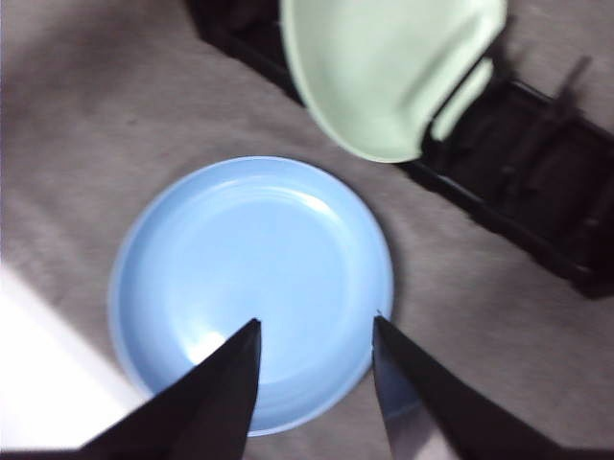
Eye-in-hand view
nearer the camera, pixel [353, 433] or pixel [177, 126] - Pixel [353, 433].
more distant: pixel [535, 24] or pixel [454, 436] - Pixel [535, 24].
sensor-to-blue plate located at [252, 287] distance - 33.1 centimeters.
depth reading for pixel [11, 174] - 37.0 centimeters.
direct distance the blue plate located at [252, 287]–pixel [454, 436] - 27.3 centimeters.
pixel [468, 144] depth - 34.5 centimeters.
